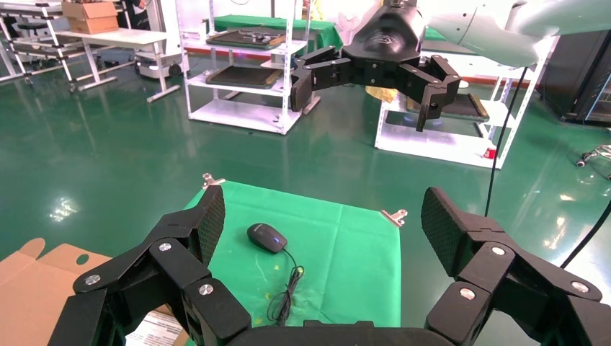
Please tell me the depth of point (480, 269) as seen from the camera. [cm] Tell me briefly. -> In this image, the depth of point (480, 269) is roughly 9.5 centimeters.
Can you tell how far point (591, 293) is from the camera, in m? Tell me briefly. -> From the viewpoint of this photo, point (591, 293) is 0.089 meters away.
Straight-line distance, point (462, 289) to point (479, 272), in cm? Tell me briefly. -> As the crow flies, point (462, 289) to point (479, 272) is 1.3 centimeters.
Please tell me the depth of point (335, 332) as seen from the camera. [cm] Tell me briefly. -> Looking through the camera, point (335, 332) is about 7.1 centimeters away.
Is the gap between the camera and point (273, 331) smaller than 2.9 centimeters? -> No.
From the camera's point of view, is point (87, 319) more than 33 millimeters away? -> Yes.
